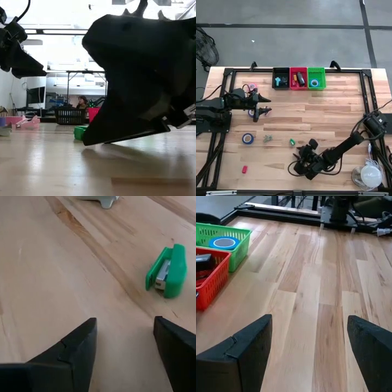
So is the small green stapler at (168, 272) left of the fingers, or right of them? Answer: right
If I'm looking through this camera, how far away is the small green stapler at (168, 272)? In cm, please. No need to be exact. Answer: 11
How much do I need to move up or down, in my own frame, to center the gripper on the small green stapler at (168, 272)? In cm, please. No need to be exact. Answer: 3 up
